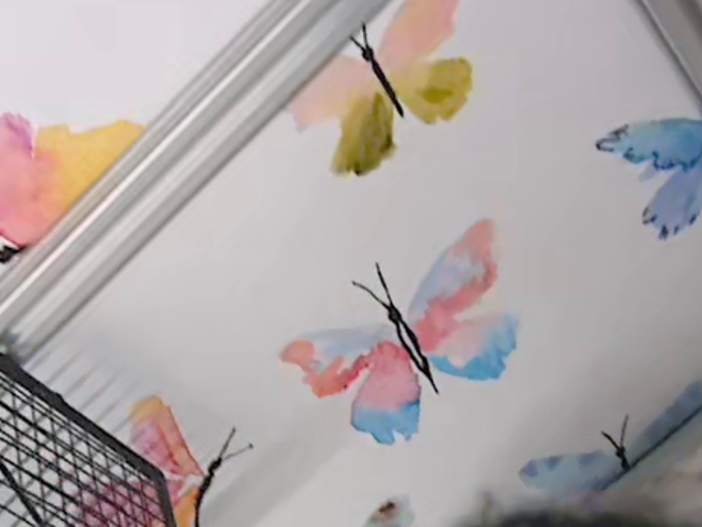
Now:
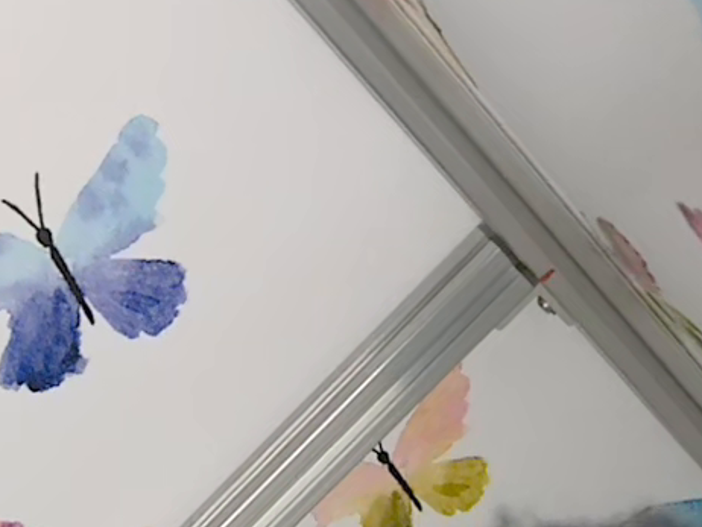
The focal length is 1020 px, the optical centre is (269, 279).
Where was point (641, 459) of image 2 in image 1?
[626, 70]
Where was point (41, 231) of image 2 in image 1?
out of view
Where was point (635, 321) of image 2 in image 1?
out of view
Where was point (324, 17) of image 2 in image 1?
out of view
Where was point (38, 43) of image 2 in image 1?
out of view
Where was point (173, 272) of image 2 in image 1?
out of view
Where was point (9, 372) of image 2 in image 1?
out of view
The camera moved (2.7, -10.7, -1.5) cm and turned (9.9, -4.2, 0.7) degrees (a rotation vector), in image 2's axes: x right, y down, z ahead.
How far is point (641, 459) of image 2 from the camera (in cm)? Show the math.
Same point in image 1: (626, 70)
Lens distortion: small, but non-square pixels can throw off triangulation
Depth ~ 57.6 cm
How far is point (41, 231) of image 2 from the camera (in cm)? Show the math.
Same point in image 1: out of view, so can't triangulate
Depth ~ 47.8 cm
